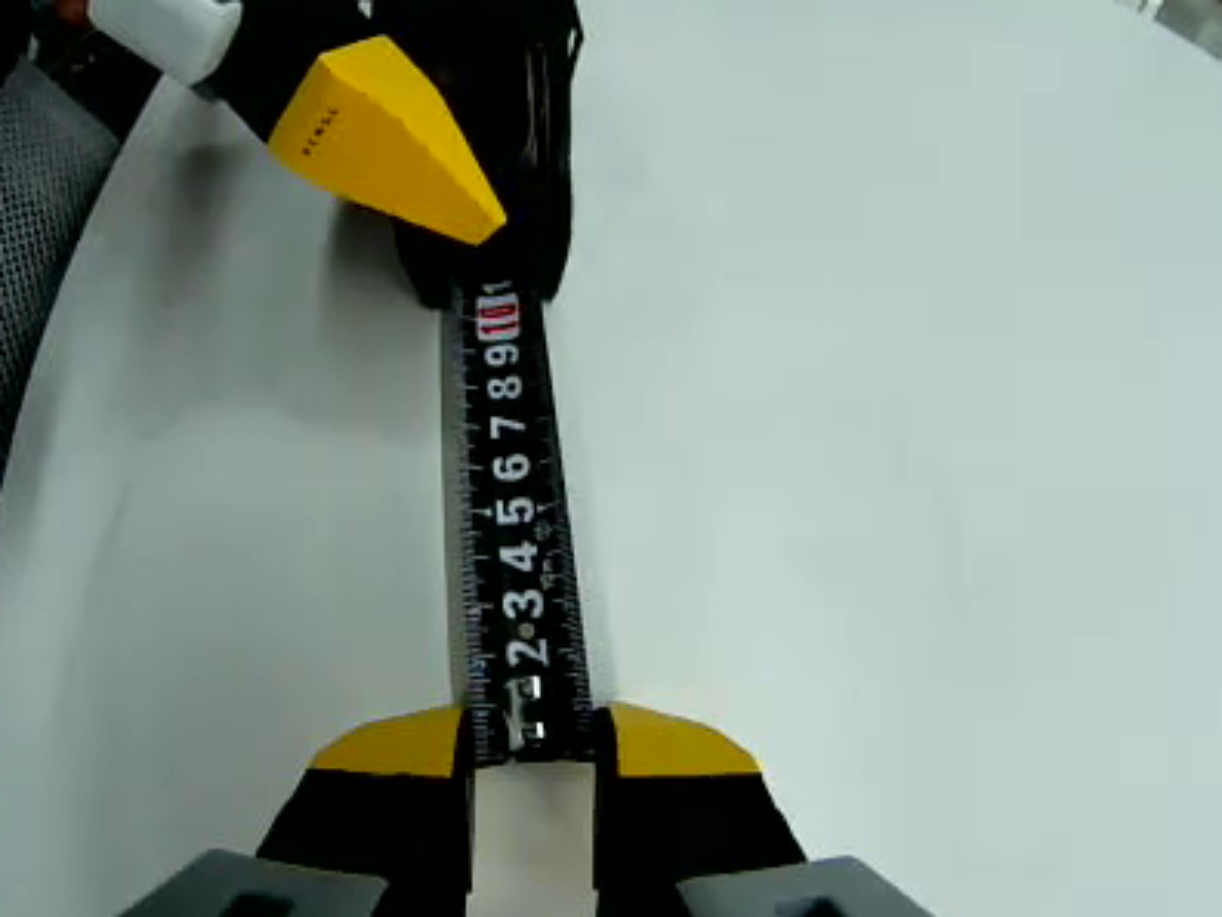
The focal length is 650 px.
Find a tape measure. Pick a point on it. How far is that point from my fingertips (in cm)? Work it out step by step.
Where the fingertips would meet: at (554, 682), depth ≈ 12.5 cm
Tape measure: at (510, 510), depth ≈ 12.4 cm
Ahead = object depth - fingertip depth = 12.4 - 12.5 = -0.1 cm
Right of the fingertips ≈ -0.9 cm
Down from the fingertips ≈ -3.7 cm
Total distance = √(ahead² + right² + down²) = √((-0.1)² + (-0.9)² + (-3.7)²) = 3.8 cm
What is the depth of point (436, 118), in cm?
12.6
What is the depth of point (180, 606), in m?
0.139
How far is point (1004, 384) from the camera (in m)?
0.163
